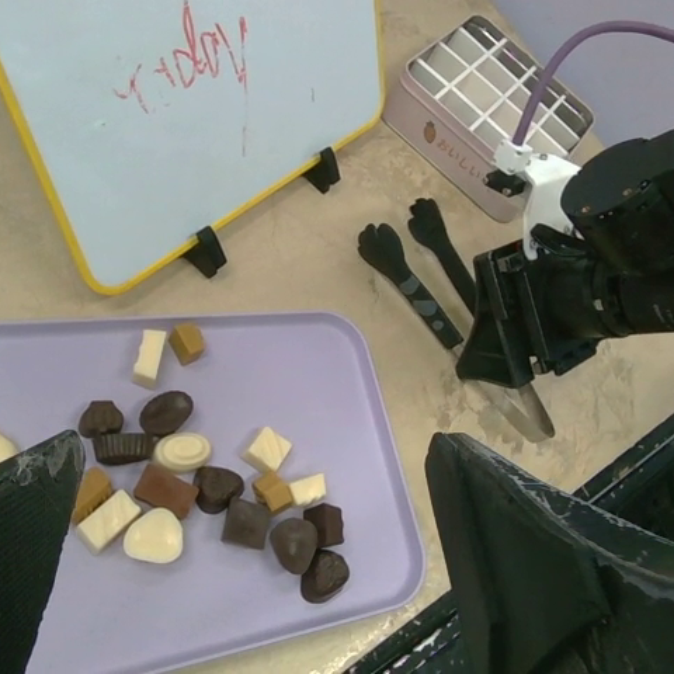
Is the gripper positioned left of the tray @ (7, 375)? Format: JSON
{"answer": false}

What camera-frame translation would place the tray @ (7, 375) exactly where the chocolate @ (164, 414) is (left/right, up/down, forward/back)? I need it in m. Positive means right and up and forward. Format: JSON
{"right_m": 0.098, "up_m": -0.025, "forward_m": 0.005}

